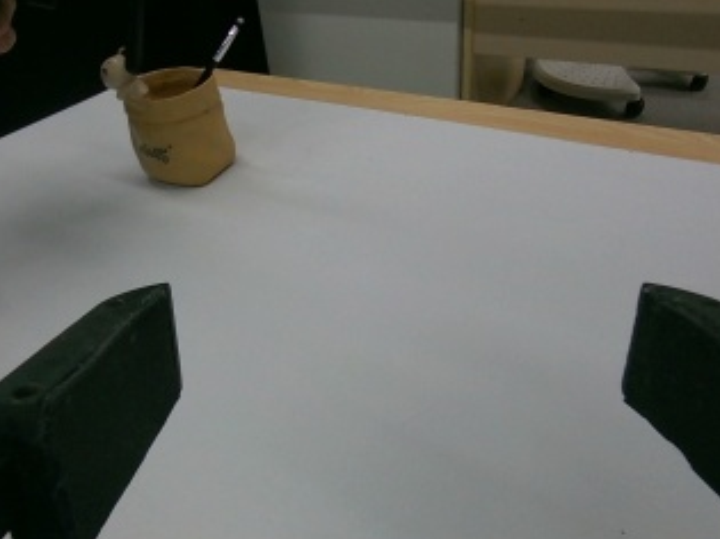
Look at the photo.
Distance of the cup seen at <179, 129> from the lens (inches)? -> 15.1
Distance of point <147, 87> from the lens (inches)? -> 15.4
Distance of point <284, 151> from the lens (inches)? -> 17.8
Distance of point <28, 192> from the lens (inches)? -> 17.3
